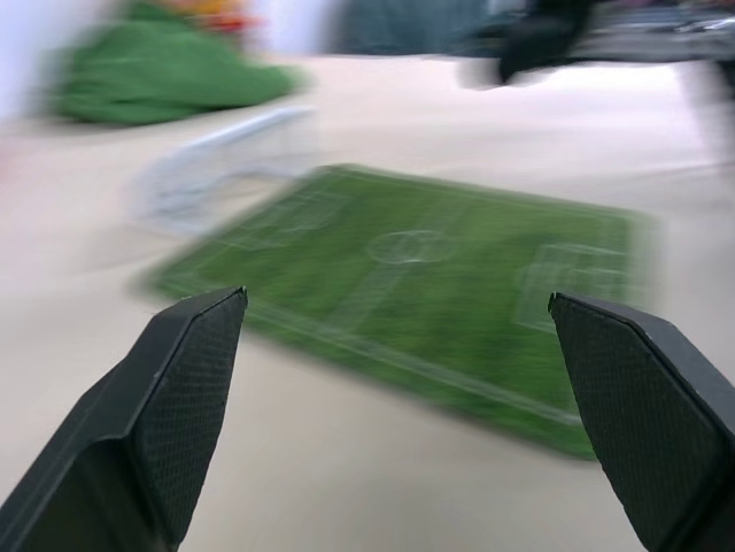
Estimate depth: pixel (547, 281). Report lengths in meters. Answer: approx. 0.233 meters
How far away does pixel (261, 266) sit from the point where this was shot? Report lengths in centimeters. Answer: approx. 25.6 centimeters
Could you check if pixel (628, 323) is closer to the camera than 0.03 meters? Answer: no
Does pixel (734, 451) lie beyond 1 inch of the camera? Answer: yes
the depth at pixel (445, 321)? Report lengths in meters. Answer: approx. 0.208 meters
